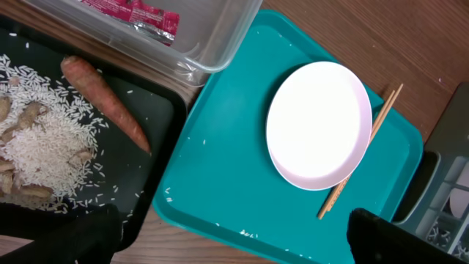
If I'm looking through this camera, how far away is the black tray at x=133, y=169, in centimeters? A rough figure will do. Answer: It's 28 cm away.
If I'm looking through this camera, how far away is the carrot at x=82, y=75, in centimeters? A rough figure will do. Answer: It's 23 cm away.
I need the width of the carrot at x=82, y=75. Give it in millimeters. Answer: 22 mm, roughly.
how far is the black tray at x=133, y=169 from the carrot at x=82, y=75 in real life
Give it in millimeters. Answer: Roughly 116 mm.
